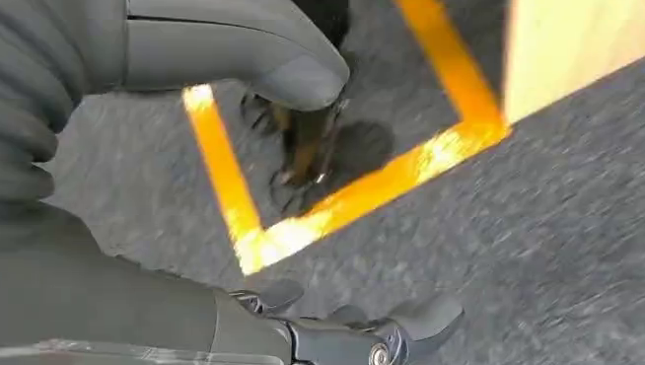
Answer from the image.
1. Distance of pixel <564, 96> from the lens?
66.5 cm.
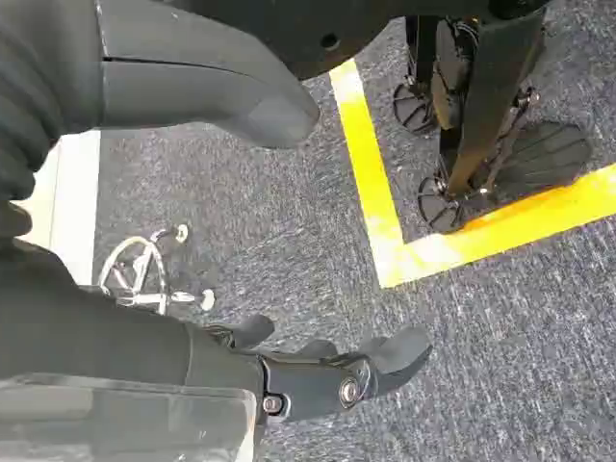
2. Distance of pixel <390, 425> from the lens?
62.0 cm.
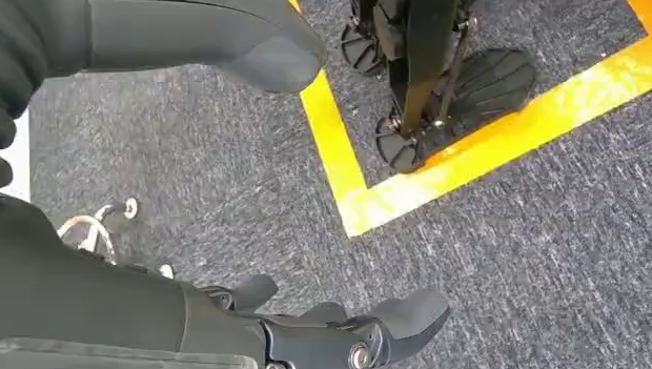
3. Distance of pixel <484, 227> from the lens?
59.8 cm.
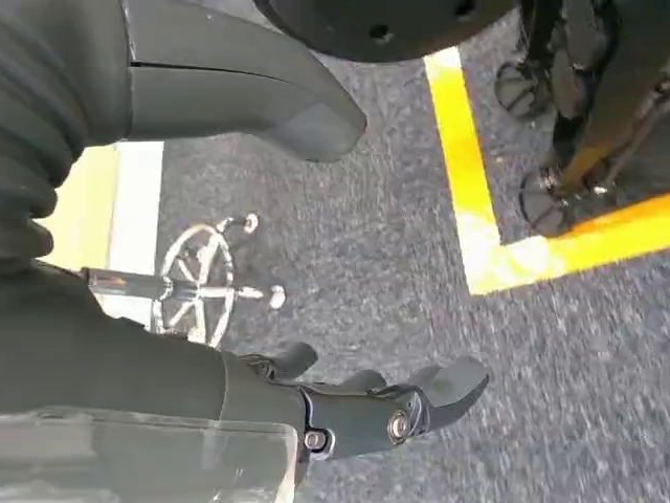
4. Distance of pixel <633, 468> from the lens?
47.6 cm.
